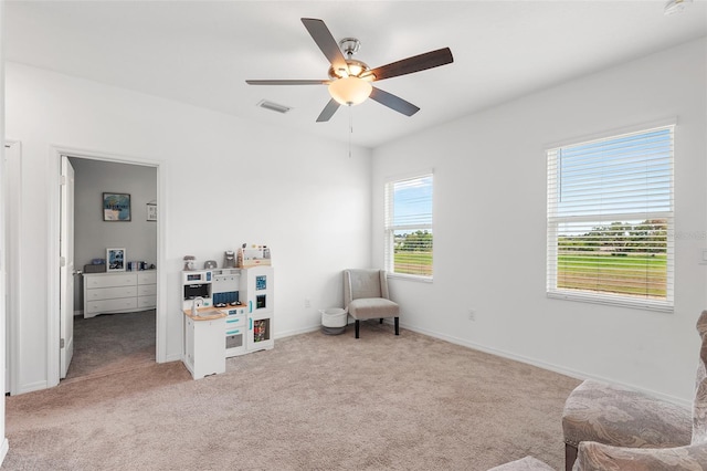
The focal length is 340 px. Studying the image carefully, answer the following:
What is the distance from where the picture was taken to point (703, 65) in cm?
249

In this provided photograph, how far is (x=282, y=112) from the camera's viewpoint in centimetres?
392

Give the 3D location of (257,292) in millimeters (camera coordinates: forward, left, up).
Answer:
(3906, 1107, -659)

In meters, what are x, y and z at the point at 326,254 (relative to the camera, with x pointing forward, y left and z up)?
(4.85, 0.39, -0.28)

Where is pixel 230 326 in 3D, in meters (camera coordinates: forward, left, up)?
(3.66, 1.34, -0.99)

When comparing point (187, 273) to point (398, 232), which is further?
point (398, 232)

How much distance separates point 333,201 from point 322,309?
1.55 meters

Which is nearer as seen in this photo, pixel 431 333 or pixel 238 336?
pixel 238 336

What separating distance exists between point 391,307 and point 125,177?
524 centimetres

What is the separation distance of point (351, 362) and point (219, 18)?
10.4 ft

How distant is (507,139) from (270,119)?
277 cm

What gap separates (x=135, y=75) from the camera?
304 centimetres

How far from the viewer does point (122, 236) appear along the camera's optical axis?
5.99 metres

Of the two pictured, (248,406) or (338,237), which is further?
(338,237)

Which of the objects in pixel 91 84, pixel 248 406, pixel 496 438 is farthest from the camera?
pixel 91 84

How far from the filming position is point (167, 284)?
11.6ft

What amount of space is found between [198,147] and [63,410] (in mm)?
2642

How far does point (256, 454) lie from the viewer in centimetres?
200

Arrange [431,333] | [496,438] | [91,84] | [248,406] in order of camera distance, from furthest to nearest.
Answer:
1. [431,333]
2. [91,84]
3. [248,406]
4. [496,438]

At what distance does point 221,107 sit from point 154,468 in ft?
11.0

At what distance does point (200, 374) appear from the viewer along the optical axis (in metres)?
3.10

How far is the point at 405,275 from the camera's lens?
190 inches

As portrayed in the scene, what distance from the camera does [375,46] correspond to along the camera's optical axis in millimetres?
2562
